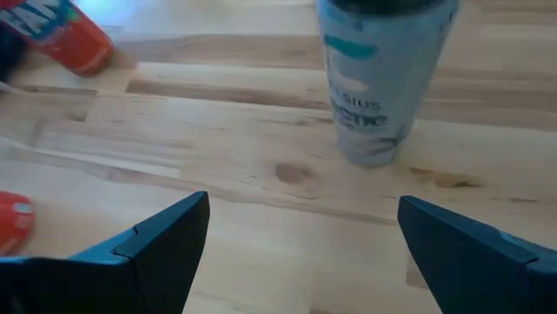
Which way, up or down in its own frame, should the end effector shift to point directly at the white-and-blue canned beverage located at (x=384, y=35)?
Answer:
Up
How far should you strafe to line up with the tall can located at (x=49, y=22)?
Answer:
Left by 25.2 cm
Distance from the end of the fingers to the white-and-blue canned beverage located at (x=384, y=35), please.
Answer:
7.1 cm
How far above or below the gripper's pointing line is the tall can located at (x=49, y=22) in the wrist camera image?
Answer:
Up by 8.4 cm
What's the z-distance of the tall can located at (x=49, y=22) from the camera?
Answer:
28.5 cm
